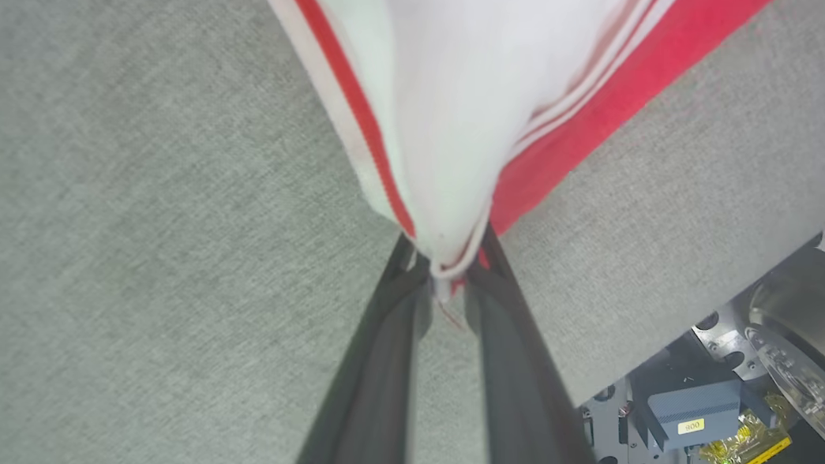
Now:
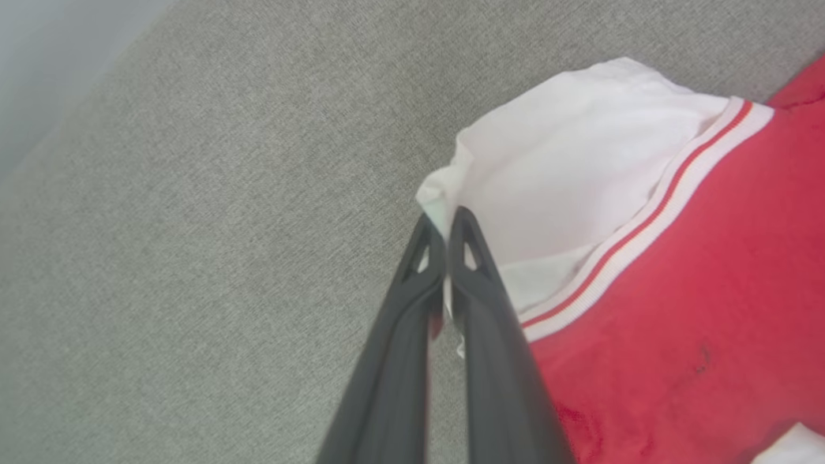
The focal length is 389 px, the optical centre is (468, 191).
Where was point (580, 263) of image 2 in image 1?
out of view
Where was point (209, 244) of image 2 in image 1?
out of view
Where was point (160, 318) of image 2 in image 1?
out of view
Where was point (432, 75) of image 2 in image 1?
out of view
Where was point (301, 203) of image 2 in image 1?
out of view
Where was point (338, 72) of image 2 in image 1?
out of view
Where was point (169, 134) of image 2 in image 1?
out of view
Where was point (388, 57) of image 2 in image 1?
out of view
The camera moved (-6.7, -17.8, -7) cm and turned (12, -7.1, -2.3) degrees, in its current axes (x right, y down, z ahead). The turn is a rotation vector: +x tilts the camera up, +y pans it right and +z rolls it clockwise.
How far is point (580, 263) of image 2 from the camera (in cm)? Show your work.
In image 1: out of view, so can't triangulate
Depth ≈ 17.8 cm
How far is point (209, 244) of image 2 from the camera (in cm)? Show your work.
In image 1: out of view, so can't triangulate
Depth ≈ 19.6 cm
